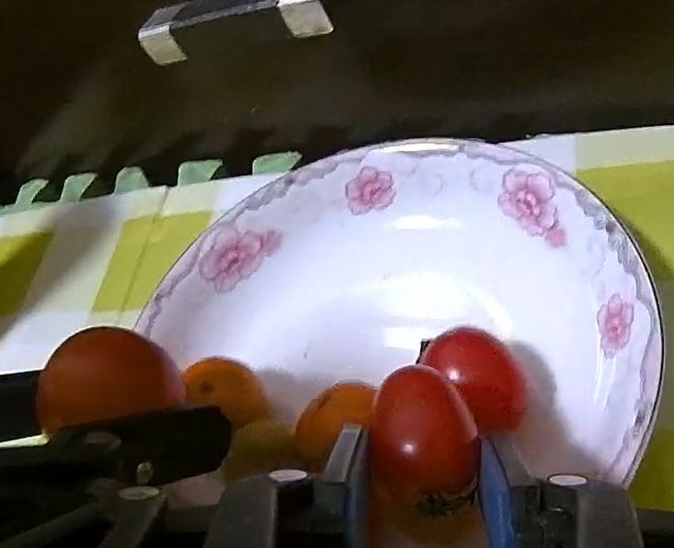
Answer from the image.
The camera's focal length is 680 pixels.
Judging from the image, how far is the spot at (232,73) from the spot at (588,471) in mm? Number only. 231
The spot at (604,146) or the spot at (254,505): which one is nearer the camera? spot at (254,505)
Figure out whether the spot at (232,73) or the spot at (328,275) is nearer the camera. spot at (328,275)
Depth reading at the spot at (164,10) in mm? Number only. 285
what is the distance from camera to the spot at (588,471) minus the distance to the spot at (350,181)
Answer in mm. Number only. -98
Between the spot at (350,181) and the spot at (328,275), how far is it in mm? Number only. 37
